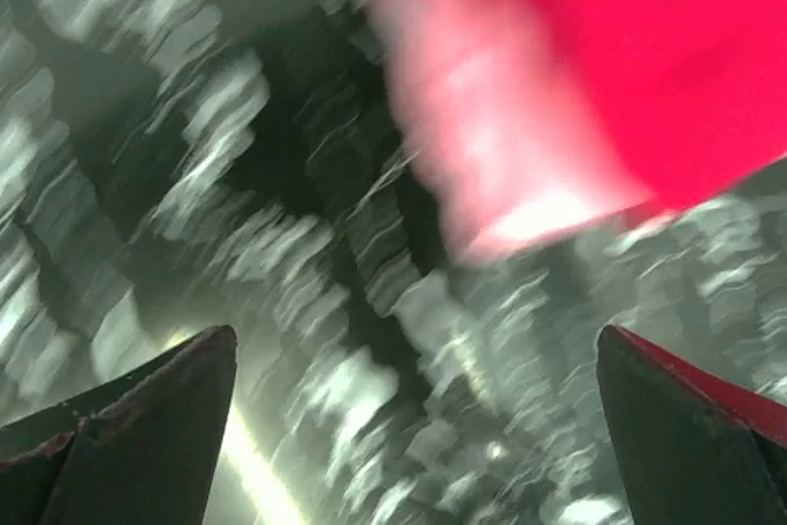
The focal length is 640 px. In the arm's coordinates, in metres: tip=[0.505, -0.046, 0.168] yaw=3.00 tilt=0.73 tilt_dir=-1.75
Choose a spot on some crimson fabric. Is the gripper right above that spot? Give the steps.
Crimson fabric: pixel (726, 10)
Going straight down, the gripper lands at: (406, 255)
Gap right in the picture ≈ 0.114 m
Gap up in the picture ≈ 0.096 m
Picture right, in the arm's axes = (cos(yaw), sin(yaw)) = (cos(3.00), sin(3.00)) = (-0.990, 0.141)
Picture up, in the arm's axes = (-sin(yaw), cos(yaw)) = (-0.141, -0.990)
Move = gap right × picture right + gap up × picture up = 0.114 × (-0.990, 0.141) + 0.096 × (-0.141, -0.990) = (-0.126, -0.079) m
Target = tip + move = (0.505, -0.046) + (-0.126, -0.079) = (0.379, -0.125) m
Length of the move = √((-0.126)² + (-0.079)²) = 0.149 m
Lined up (within 0.02 m)? 0.149 ≥ 0.02, so no
